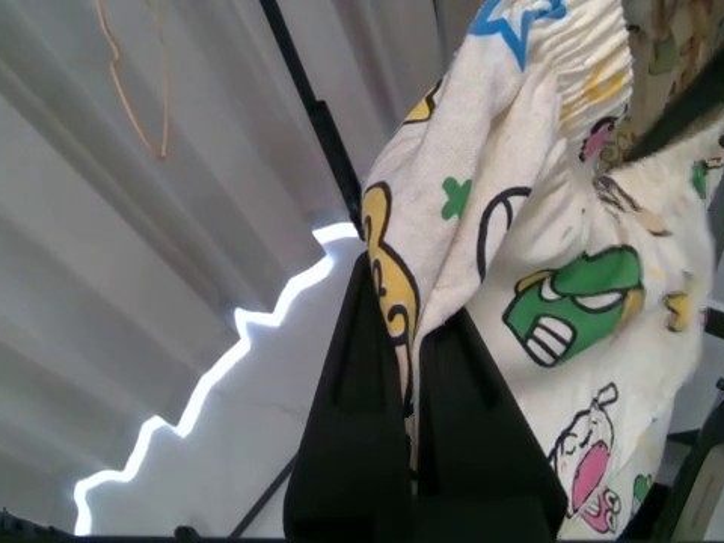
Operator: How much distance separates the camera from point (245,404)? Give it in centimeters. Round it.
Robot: Approx. 132 cm
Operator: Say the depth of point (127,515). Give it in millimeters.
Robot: Approx. 1208 mm
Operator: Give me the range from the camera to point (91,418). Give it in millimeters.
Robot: Approx. 1273 mm
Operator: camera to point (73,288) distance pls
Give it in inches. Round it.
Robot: Approx. 45 in
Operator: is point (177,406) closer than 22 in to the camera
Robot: No
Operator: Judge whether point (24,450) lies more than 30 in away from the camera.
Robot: Yes
